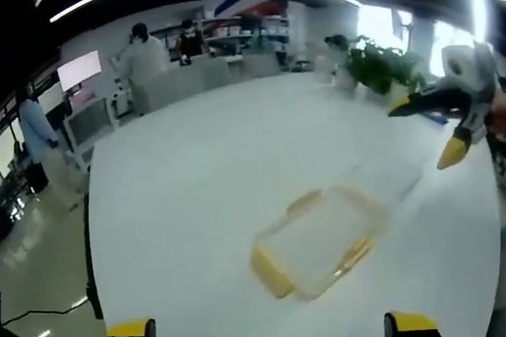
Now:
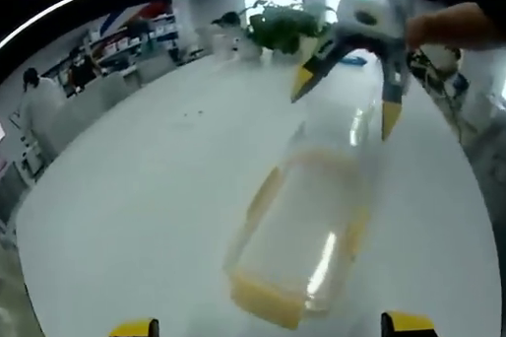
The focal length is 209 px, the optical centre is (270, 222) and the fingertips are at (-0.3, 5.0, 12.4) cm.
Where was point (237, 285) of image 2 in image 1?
[255, 253]
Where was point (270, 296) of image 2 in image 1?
[273, 267]
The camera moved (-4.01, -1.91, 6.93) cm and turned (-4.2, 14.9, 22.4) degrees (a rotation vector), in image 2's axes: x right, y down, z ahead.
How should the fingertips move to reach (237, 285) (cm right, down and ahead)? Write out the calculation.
Match in image 1: (255, 253)
Lens distortion: small
Corrected for the turn = (255, 253) rotated by (4.2, -14.9, -22.4) degrees = (211, 253)
Shift in y = 253 - 285 = -32 px
Pixels from centre = 253 - 222 = 31 px
Depth = (focal length · move down - pixels from centre · move ahead) / shift = (209 · (-1.91) - 31 · 6.93) / (-32) = (-399.19 - 214.83) / (-32) = -614.02 / (-32) = 19.2 cm
Right of the camera ≈ -3.1 cm
Down from the camera ≈ 6.0 cm
From the fingertips = (right, down, depth) - fingertips = (-3.1, 6.0, 19.2) - (-0.3, 5.0, 12.4) = (-2.8, 1.0, 6.8) cm
Is that point where the fingertips would close? no
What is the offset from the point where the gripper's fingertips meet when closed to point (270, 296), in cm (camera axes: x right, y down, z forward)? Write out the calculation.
Match in image 1: (273, 267)
Lens distortion: small
Corrected for the turn = (273, 267) rotated by (4.2, -14.9, -22.4) degrees = (234, 258)
Shift in y = 258 - 296 = -38 px
Pixels from centre = 258 - 222 = 36 px
Depth = (focal length · move down - pixels from centre · move ahead) / shift = (209 · (-1.91) - 36 · 6.93) / (-38) = (-399.19 - 249.48) / (-38) = -648.67 / (-38) = 17.1 cm
Right of the camera ≈ 0.0 cm
Down from the camera ≈ 6.3 cm
From the fingertips = (right, down, depth) - fingertips = (0.0, 6.3, 17.1) - (-0.3, 5.0, 12.4) = (0.3, 1.3, 4.7) cm
Is that point where the fingertips would close? no
